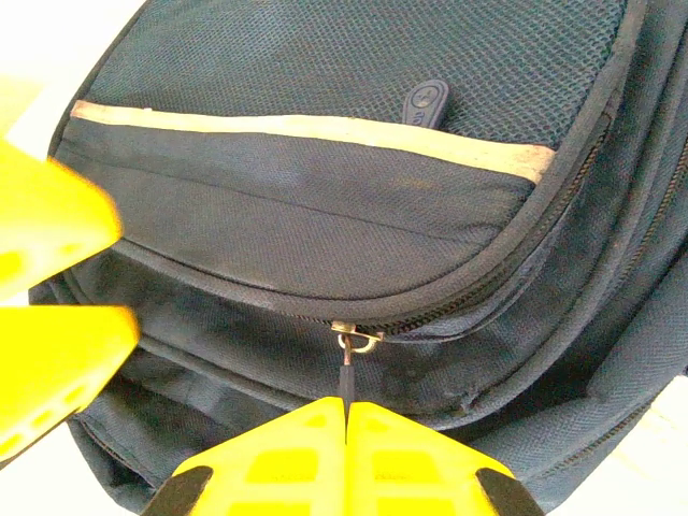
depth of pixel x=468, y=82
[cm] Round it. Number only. 12
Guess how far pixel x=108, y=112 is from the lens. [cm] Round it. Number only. 19
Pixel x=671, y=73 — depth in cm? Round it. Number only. 12
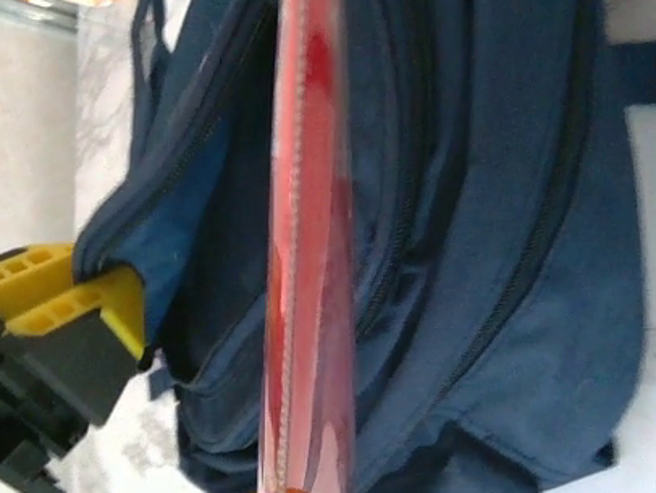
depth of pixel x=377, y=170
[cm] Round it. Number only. 20
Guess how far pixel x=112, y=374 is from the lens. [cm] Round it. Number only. 26
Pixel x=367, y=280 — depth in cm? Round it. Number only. 20
